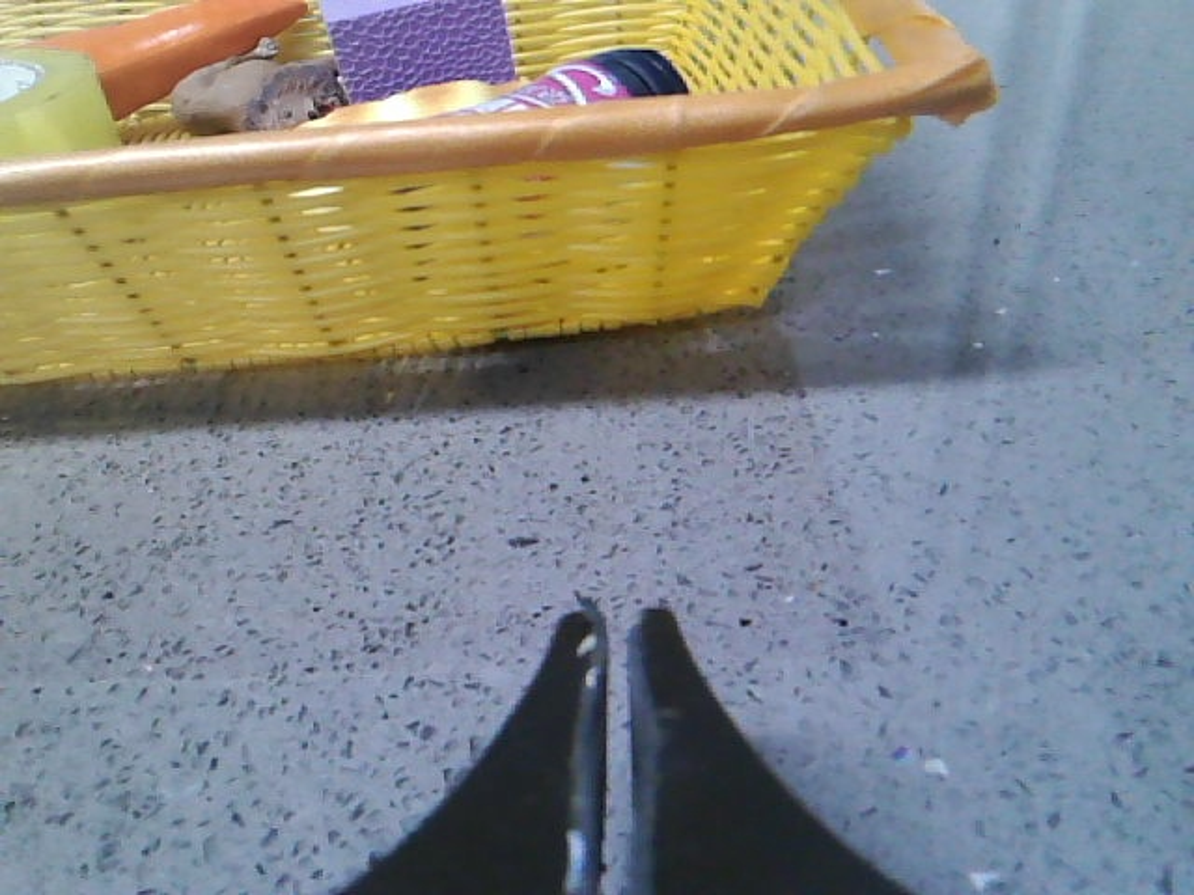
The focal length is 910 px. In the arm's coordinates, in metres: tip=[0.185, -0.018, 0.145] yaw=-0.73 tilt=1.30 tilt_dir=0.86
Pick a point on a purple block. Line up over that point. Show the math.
Purple block: at (396, 45)
Where the gripper would land: (634, 836)
Gap right in the picture ≈ -0.062 m
Gap up in the picture ≈ 0.249 m
Picture right, in the arm's axes = (cos(yaw), sin(yaw)) = (cos(-0.73), sin(-0.73)) = (0.745, -0.667)
Picture up, in the arm's axes = (-sin(yaw), cos(yaw)) = (0.667, 0.745)
Move = gap right × picture right + gap up × picture up = -0.062 × (0.745, -0.667) + 0.249 × (0.667, 0.745) = (0.120, 0.227) m
New position = tip + move = (0.185, -0.018) + (0.120, 0.227) = (0.305, 0.209) m
Length of the move = √(0.120² + 0.227²) = 0.257 m
Lined up before the move (within 0.02 m)? 0.257 ≥ 0.02, so no
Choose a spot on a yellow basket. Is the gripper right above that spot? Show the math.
Yellow basket: at (159, 252)
Where the gripper would land: (634, 836)
Gap right in the picture ≈ -0.090 m
Gap up in the picture ≈ 0.105 m
Picture right, in the arm's axes = (cos(yaw), sin(yaw)) = (cos(-0.73), sin(-0.73)) = (0.745, -0.667)
Picture up, in the arm's axes = (-sin(yaw), cos(yaw)) = (0.667, 0.745)
Move = gap right × picture right + gap up × picture up = -0.090 × (0.745, -0.667) + 0.105 × (0.667, 0.745) = (0.003, 0.138) m
New position = tip + move = (0.185, -0.018) + (0.003, 0.138) = (0.188, 0.120) m
Length of the move = √(0.003² + 0.138²) = 0.138 m
Lined up (within 0.02 m)? 0.138 ≥ 0.02, so no
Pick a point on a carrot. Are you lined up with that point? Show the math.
Carrot: at (146, 55)
Where the gripper would land: (634, 836)
Gap right in the picture ≈ -0.177 m
Gap up in the picture ≈ 0.316 m
Picture right, in the arm's axes = (cos(yaw), sin(yaw)) = (cos(-0.73), sin(-0.73)) = (0.745, -0.667)
Picture up, in the arm's axes = (-sin(yaw), cos(yaw)) = (0.667, 0.745)
Move = gap right × picture right + gap up × picture up = -0.177 × (0.745, -0.667) + 0.316 × (0.667, 0.745) = (0.079, 0.353) m
New position = tip + move = (0.185, -0.018) + (0.079, 0.353) = (0.264, 0.335) m
Length of the move = √(0.079² + 0.353²) = 0.362 m
Lined up (within 0.02 m)? 0.362 ≥ 0.02, so no
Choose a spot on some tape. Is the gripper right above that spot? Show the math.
Tape: at (51, 94)
Where the gripper would land: (634, 836)
Gap right in the picture ≈ -0.161 m
Gap up in the picture ≈ 0.213 m
Picture right, in the arm's axes = (cos(yaw), sin(yaw)) = (cos(-0.73), sin(-0.73)) = (0.745, -0.667)
Picture up, in the arm's axes = (-sin(yaw), cos(yaw)) = (0.667, 0.745)
Move = gap right × picture right + gap up × picture up = -0.161 × (0.745, -0.667) + 0.213 × (0.667, 0.745) = (0.022, 0.266) m
New position = tip + move = (0.185, -0.018) + (0.022, 0.266) = (0.207, 0.248) m
Length of the move = √(0.022² + 0.266²) = 0.267 m
Lined up (within 0.02 m)? 0.267 ≥ 0.02, so no
